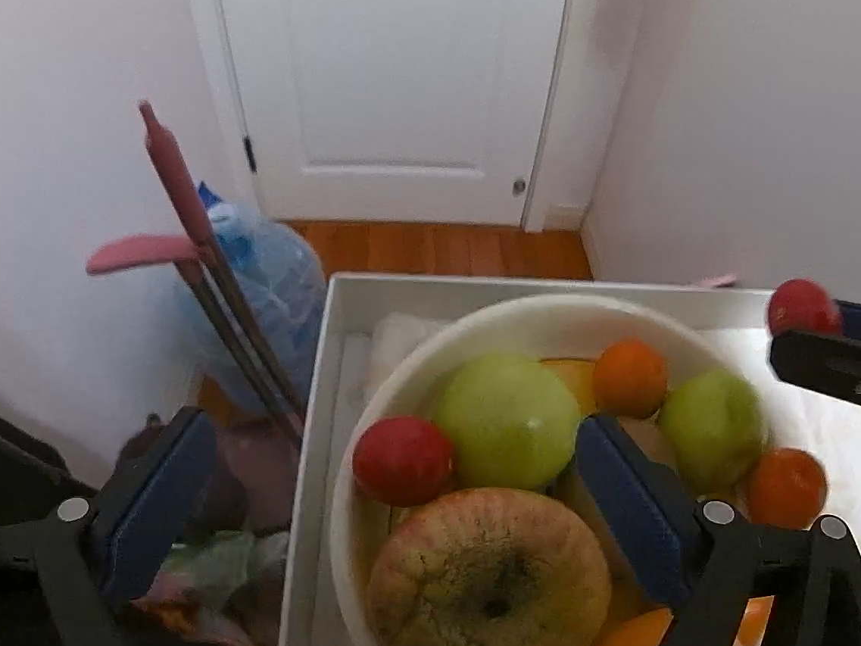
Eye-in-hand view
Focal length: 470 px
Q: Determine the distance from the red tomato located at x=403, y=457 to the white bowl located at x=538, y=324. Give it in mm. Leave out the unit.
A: 95
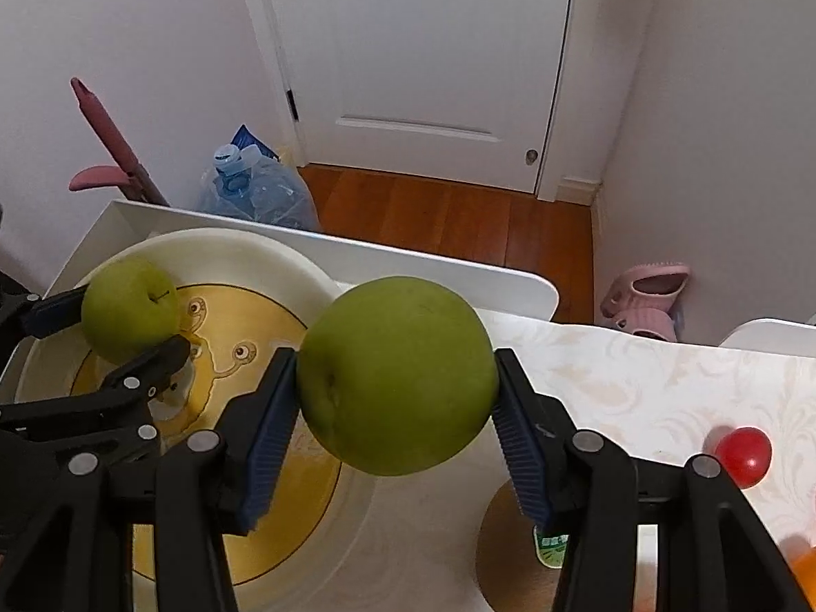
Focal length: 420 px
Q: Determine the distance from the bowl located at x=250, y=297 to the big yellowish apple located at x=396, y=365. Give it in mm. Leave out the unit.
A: 141
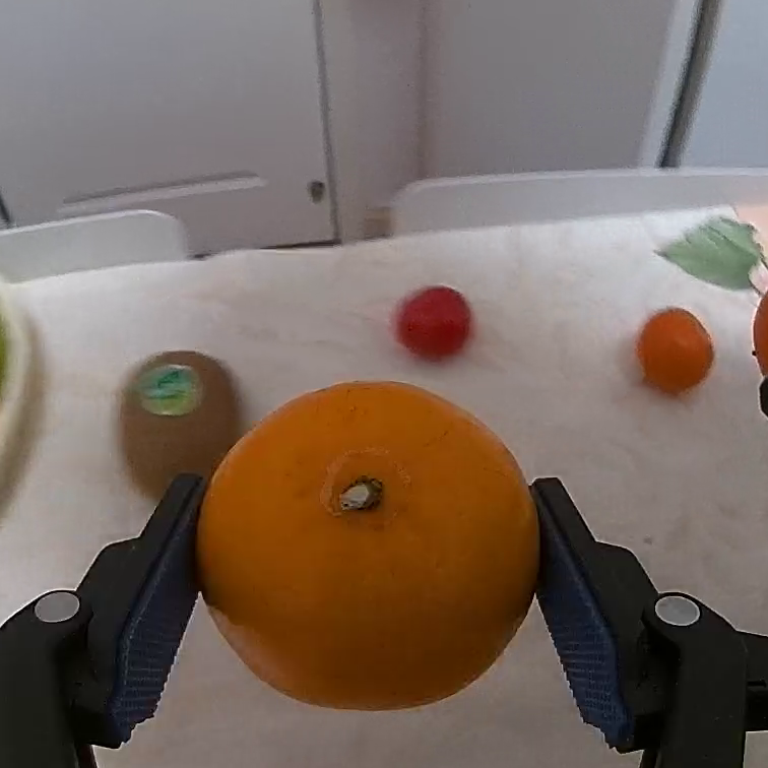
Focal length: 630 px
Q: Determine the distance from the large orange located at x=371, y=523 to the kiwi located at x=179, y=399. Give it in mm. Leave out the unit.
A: 143
